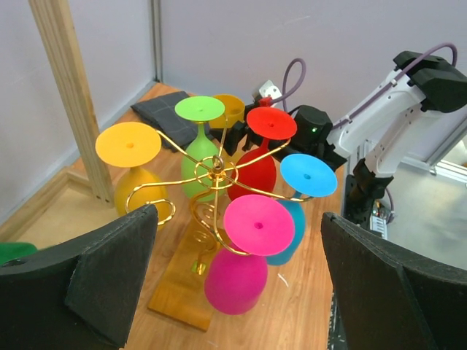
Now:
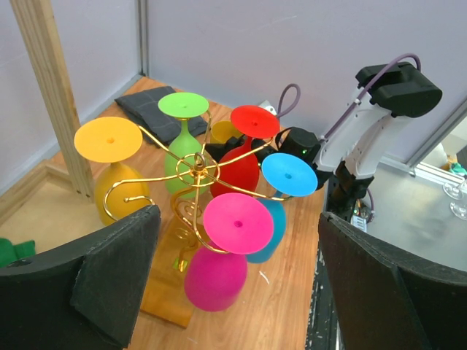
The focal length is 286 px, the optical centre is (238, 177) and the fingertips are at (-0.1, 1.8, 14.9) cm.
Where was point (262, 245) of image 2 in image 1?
[283, 247]
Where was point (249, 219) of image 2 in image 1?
[269, 221]
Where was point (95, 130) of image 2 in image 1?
[115, 136]
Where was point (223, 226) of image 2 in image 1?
[244, 228]
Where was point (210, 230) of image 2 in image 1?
[231, 232]
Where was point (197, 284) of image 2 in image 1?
[217, 286]
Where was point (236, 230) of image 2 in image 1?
[256, 231]
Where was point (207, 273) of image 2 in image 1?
[227, 275]
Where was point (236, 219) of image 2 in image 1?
[257, 221]
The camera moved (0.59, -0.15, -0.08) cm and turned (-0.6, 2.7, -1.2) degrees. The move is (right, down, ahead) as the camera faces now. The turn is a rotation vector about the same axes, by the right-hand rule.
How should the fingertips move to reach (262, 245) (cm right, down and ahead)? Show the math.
Same point in image 1: (283, 247)
Lens distortion: small
With the camera's turn undone = (283, 247) rotated by (0.6, -2.7, 1.2) degrees = (268, 244)
Disparity in x = 268 - 262 = 6 px, too small to triangulate
Depth ≈ 28.7 cm
Right of the camera = (x - centre x) * depth / focal length = (262 - 238) * 28.7 / 286 = 2.4 cm
Down from the camera = (y - centre y) * depth / focal length = (245 - 177) * 28.7 / 286 = 6.8 cm
Offset = (right, down, depth) - fingertips = (2.4, 6.8, 28.7) - (-0.1, 1.8, 14.9) = (2.5, 5.0, 13.8) cm
Would closing now pinch that exact spot? no
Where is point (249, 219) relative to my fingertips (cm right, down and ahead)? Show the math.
Same point in image 1: (269, 221)
Lens distortion: small
With the camera's turn undone = (269, 221) rotated by (0.6, -2.7, 1.2) degrees = (254, 218)
Disparity in x = 254 - 249 = 5 px, too small to triangulate
Depth ≈ 30.8 cm
Right of the camera = (x - centre x) * depth / focal length = (249 - 238) * 30.8 / 286 = 1.2 cm
Down from the camera = (y - centre y) * depth / focal length = (219 - 177) * 30.8 / 286 = 4.5 cm
Offset = (right, down, depth) - fingertips = (1.2, 4.5, 30.8) - (-0.1, 1.8, 14.9) = (1.3, 2.7, 15.9) cm
Would closing now pinch that exact spot? no
